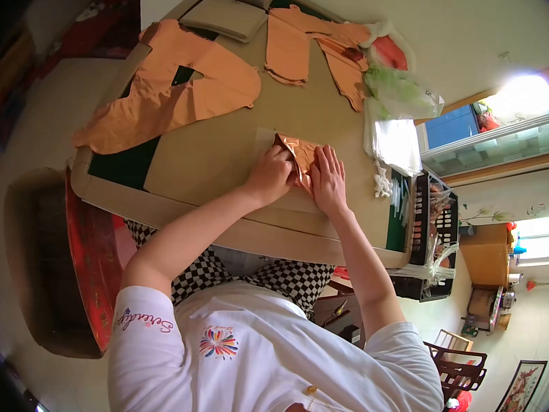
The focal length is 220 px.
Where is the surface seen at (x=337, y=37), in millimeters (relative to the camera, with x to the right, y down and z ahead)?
(216, -612, 573)

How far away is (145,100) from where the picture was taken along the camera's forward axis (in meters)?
0.34

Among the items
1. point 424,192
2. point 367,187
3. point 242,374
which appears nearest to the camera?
point 242,374

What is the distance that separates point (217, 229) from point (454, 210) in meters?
0.95

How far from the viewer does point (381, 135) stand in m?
0.55

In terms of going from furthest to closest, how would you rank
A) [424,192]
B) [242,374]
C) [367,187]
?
[424,192] > [367,187] > [242,374]

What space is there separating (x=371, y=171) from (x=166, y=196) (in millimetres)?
496

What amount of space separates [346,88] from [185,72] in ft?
1.47

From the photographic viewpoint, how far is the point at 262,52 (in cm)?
44.4

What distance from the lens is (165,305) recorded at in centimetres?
21.6

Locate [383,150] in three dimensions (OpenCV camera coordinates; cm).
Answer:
(31.4, -16.2, 54.9)

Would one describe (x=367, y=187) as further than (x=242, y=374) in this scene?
Yes

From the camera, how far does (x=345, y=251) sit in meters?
0.41

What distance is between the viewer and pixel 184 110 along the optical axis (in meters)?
0.37

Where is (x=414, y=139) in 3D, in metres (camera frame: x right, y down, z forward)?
(0.481, -0.233, 0.602)

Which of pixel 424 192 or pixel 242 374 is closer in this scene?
pixel 242 374

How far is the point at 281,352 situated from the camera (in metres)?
0.24

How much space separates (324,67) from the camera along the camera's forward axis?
1.704 ft

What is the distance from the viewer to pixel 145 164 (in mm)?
337

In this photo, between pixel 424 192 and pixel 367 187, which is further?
pixel 424 192

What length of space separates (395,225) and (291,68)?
53.6 centimetres

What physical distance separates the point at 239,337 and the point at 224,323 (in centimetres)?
3.7

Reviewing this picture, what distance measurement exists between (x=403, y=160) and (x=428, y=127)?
7.531 ft
